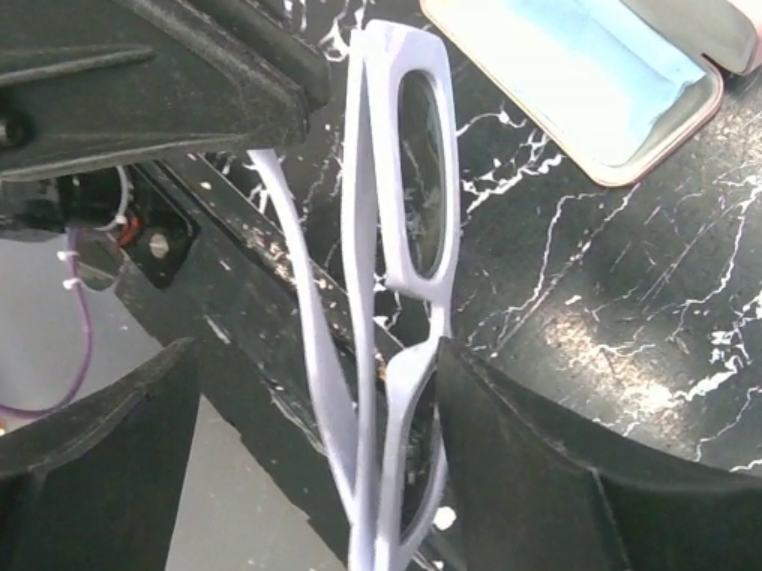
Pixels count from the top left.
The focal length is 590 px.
Operator: Tool tip moves 15 centimetres along its heading. Still short of the light blue cloth located at (578, 56) afterwards? Answer yes or no.
Robot: yes
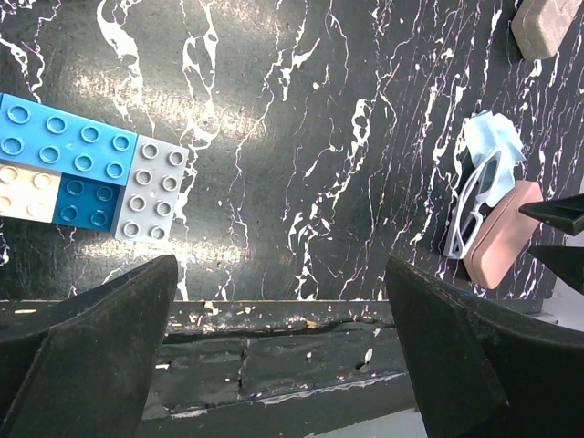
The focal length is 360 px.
Operator: Tool tip moves 30 centimetres along its heading. Still short of the pink case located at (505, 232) afterwards? Answer yes or no.
Robot: no
